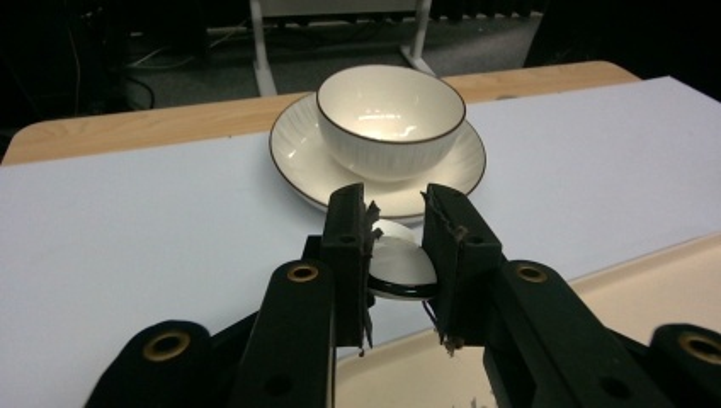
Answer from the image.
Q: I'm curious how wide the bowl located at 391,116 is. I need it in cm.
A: about 10.8cm
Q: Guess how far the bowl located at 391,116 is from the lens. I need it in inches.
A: about 13.0in
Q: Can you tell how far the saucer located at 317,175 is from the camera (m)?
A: about 0.311m
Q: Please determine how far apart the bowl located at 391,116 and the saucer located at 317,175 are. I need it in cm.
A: about 8.7cm
